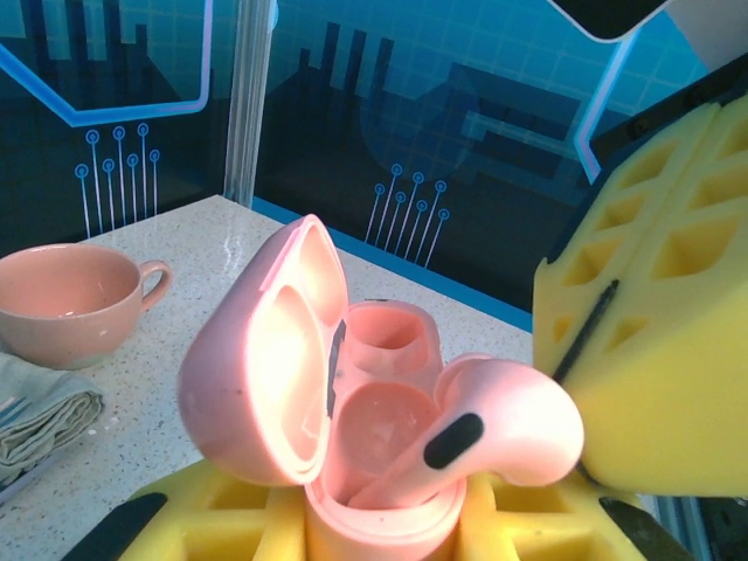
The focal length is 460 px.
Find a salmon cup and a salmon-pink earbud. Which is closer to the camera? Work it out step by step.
Salmon cup: at (70, 317), depth ≈ 34.8 cm
Salmon-pink earbud: at (497, 418), depth ≈ 5.4 cm
Depths: 5.4 < 34.8
Closer to the camera: salmon-pink earbud
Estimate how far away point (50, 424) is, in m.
0.310
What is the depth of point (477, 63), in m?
0.594
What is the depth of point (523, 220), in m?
0.649
